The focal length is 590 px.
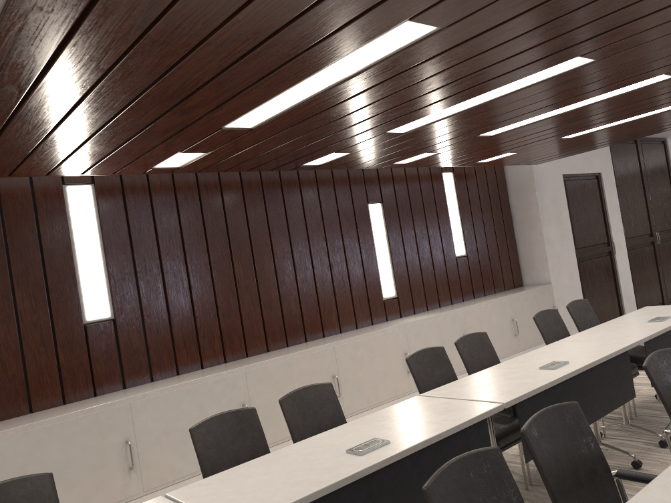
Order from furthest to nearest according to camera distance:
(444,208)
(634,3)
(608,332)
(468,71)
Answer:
(444,208), (608,332), (468,71), (634,3)

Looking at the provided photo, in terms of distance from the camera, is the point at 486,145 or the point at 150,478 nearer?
the point at 150,478

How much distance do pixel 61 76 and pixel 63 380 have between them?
2738 millimetres

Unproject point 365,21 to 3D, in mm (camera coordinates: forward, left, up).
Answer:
(2212, -111, 857)

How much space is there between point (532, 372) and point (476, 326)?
3.26 meters

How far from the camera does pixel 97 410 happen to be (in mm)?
4029

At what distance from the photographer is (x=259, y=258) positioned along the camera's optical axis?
547cm

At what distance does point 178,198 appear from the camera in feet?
16.5

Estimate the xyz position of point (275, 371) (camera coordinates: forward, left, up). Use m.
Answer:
(4.95, 0.50, -1.00)

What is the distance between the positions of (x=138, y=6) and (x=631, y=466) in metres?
3.85

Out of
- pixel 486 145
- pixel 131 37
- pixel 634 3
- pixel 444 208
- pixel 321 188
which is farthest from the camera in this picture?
pixel 444 208

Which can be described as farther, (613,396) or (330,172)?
(330,172)

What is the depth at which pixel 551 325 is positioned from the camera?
492 cm

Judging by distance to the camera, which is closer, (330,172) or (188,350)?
(188,350)

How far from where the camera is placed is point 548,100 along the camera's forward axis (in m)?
4.04

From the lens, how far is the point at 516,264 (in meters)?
8.02

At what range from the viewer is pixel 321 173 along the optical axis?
6051 mm

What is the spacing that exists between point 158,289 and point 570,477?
358 cm

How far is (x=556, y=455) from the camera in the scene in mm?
2101

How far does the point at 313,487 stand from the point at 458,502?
64cm

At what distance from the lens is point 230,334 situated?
5.19 m

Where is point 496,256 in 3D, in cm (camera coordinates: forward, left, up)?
(776, -211, -7)

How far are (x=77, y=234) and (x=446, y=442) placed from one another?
3224mm
